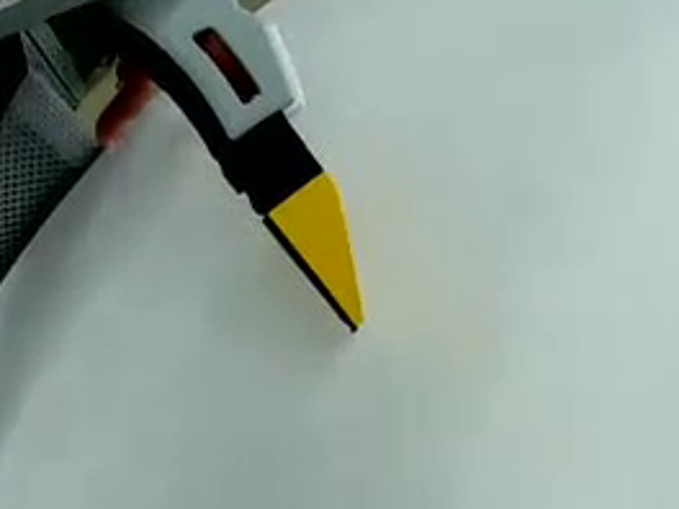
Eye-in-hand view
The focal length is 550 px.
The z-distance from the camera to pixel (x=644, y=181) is 0.214 metres.
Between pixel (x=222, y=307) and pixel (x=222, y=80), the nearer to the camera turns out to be pixel (x=222, y=80).
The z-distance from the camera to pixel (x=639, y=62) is 0.248 metres.
